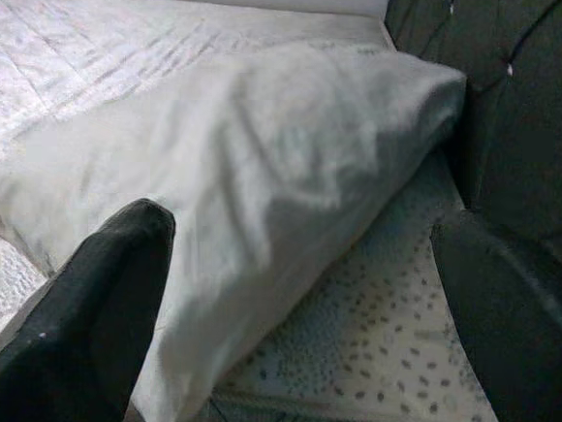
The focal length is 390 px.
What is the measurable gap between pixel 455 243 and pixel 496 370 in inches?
1.07

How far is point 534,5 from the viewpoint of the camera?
41.8 cm

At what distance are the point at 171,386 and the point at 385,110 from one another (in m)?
0.34

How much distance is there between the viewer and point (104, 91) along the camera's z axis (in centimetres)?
74.6

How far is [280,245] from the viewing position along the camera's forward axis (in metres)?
0.28

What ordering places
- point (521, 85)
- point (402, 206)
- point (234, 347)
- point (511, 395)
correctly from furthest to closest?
point (402, 206) > point (521, 85) > point (234, 347) > point (511, 395)

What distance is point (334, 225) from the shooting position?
33.8 cm

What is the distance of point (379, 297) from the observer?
39.9cm

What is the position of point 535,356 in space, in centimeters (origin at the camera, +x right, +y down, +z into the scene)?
(4.2, 2.4, 6.7)

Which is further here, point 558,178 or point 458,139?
point 458,139

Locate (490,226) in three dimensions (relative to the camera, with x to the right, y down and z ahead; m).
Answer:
(0.044, 0.003, 0.084)

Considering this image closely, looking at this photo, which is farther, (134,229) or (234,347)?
(234,347)

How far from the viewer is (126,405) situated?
0.08 m

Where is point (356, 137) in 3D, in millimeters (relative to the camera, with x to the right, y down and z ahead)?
(72, -71, 384)

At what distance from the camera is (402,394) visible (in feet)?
1.05

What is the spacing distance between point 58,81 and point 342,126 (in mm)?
649

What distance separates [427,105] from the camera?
0.48 m

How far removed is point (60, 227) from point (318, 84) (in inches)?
10.75

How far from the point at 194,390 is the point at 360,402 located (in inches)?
6.24

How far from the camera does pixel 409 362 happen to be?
34.3 cm

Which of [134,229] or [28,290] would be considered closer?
[134,229]

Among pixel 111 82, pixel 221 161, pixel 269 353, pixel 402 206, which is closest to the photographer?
pixel 221 161

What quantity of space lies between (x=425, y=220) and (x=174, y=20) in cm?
100.8
